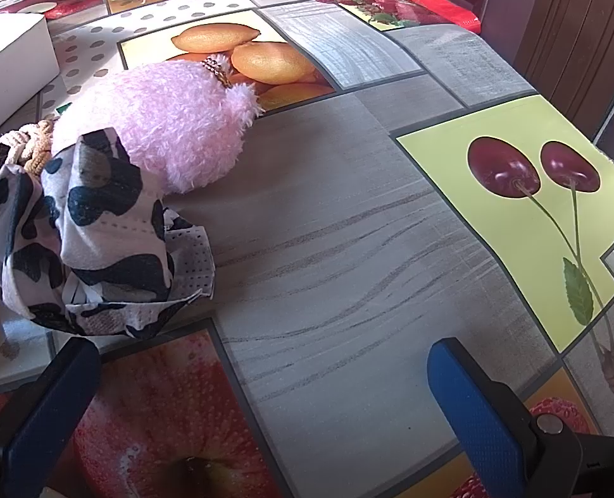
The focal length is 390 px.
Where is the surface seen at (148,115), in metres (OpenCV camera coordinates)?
(-0.050, -0.043, 0.113)

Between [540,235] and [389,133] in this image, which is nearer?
[540,235]

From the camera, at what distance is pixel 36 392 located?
0.069 metres

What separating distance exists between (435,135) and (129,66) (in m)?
0.177

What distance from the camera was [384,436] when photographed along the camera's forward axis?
104 mm

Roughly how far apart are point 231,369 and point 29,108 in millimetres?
189

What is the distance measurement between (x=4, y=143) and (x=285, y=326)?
145 mm

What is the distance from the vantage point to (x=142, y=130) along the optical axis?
0.368 ft

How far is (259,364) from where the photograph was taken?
11.3cm

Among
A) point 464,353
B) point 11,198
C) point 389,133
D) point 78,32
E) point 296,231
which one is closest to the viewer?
point 11,198

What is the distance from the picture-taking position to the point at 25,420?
60 millimetres

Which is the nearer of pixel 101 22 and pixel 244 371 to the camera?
pixel 244 371

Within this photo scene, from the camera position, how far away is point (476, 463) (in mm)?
77

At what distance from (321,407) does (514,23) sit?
0.539 metres

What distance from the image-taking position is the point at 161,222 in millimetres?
100

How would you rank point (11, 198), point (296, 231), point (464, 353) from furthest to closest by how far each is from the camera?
point (296, 231) → point (464, 353) → point (11, 198)

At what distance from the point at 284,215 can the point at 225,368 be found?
0.061 meters

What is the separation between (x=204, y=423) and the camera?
3.98 inches

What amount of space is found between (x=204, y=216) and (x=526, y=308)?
0.415 feet

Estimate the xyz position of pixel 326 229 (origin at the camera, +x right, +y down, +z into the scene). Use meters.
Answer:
(0.007, -0.007, 0.143)

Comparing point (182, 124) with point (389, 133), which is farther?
point (389, 133)

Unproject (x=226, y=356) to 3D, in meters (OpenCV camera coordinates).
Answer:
(-0.024, 0.032, 0.113)

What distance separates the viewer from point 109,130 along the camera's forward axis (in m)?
0.082
